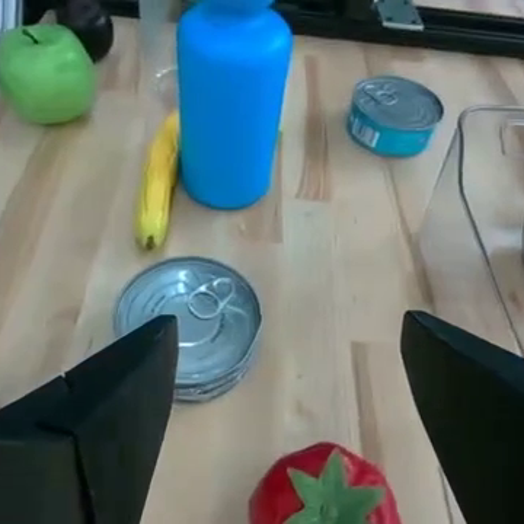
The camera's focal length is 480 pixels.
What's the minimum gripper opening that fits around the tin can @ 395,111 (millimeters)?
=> About 76 millimeters.
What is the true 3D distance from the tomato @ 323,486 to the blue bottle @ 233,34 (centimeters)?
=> Best guess: 24.0 centimeters.
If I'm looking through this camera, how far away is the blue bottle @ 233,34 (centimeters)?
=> Roughly 27.2 centimeters from the viewpoint.
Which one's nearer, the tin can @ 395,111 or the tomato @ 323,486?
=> I'd say the tomato.
